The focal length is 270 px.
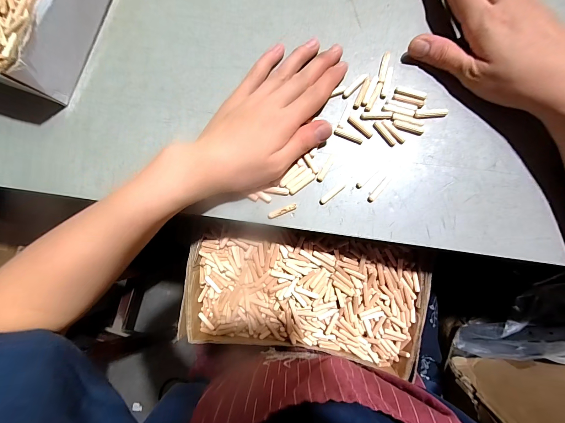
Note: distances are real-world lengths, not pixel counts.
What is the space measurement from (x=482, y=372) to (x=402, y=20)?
2.135ft

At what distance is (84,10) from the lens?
0.271m

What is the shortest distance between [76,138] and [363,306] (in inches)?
15.01

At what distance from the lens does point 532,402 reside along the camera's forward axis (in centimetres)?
45.1

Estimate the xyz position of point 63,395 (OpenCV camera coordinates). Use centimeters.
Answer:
(-16.1, 13.5, 20.0)

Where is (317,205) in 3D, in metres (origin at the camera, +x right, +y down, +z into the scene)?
(0.034, -0.005, 0.267)

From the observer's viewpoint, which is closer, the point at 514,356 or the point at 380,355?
the point at 380,355

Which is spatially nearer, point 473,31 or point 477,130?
point 473,31

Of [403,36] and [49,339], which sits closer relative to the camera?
[49,339]

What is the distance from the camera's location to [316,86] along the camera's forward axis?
0.255 metres

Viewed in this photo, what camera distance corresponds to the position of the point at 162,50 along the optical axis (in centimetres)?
29.0

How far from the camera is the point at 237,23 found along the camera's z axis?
28.5 cm

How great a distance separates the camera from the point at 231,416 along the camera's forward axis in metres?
0.196

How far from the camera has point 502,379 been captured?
20.32 inches

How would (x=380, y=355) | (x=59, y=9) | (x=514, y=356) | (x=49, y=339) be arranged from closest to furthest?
(x=49, y=339) < (x=59, y=9) < (x=380, y=355) < (x=514, y=356)

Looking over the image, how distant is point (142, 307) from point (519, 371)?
3.714ft

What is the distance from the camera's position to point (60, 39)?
0.859ft

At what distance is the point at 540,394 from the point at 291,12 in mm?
698

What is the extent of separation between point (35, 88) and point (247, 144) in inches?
8.51

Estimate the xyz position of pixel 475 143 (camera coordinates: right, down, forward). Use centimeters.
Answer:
(18.1, -6.4, 25.4)

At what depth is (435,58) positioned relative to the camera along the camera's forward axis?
0.828 ft

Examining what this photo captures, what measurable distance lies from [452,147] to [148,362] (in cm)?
122.5

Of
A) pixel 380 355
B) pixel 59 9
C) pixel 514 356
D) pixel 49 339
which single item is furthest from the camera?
pixel 514 356
